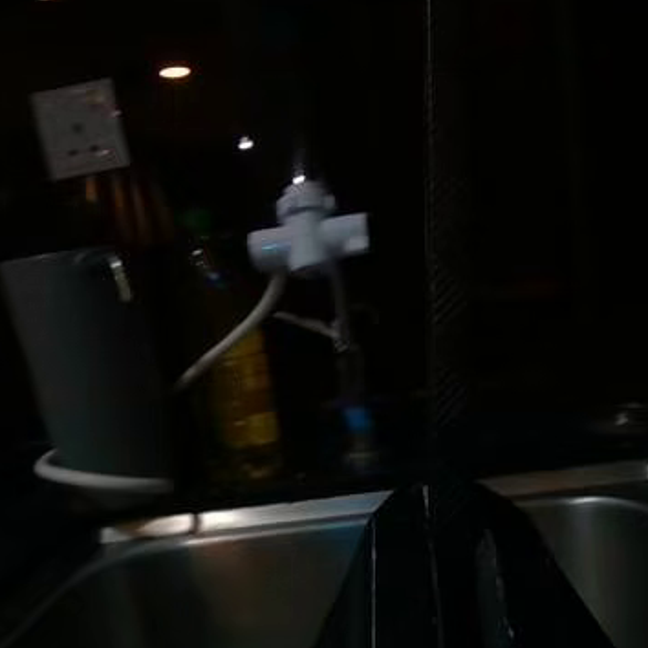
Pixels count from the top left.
[INFO] gripper opening for the grey cylinder: 0.106 m
[INFO] length (the grey cylinder): 0.199 m
